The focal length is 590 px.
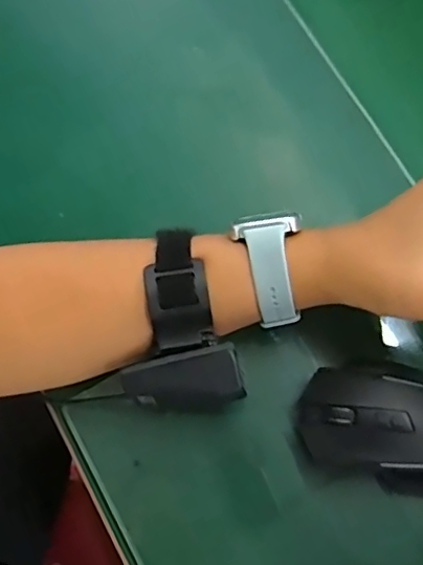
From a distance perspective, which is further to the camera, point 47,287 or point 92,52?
point 92,52

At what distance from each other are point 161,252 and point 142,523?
0.782 ft

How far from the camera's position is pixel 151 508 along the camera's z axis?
45.1 centimetres

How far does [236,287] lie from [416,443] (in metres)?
0.136

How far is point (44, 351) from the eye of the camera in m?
0.344

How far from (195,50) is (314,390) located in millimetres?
282

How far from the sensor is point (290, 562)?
0.420 m

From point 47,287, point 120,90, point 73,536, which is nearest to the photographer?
point 47,287

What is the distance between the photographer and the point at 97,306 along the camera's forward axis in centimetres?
32.3

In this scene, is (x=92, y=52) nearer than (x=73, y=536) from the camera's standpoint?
Yes

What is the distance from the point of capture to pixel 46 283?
33.2 centimetres

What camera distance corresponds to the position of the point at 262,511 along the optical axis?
1.446 feet

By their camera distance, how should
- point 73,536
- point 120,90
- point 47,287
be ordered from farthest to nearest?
point 73,536 → point 120,90 → point 47,287

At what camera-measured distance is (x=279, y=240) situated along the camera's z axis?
0.334 m

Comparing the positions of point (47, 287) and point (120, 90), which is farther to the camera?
point (120, 90)

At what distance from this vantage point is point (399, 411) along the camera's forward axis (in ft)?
1.085

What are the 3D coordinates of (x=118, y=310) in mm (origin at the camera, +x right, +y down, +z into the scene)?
(-51, 17, 326)

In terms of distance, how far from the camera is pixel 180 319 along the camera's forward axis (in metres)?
0.341

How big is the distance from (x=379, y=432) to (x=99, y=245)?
19.8cm

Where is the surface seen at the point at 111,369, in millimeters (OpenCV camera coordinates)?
(-63, 55, 367)

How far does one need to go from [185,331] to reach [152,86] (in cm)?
22.1

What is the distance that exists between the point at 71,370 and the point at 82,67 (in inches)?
9.75

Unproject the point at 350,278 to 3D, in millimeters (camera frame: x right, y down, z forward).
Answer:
(77, -1, 325)
